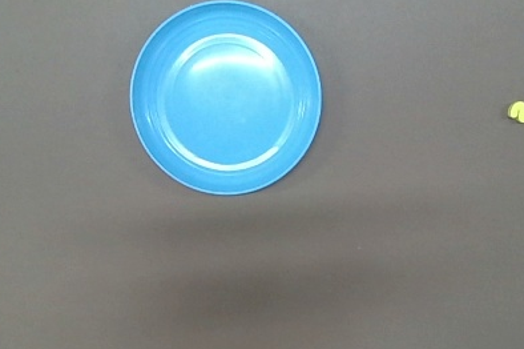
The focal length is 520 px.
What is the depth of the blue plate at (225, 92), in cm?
53.1
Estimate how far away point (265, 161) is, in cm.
55.2
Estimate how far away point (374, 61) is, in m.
0.543
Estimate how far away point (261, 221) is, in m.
0.578
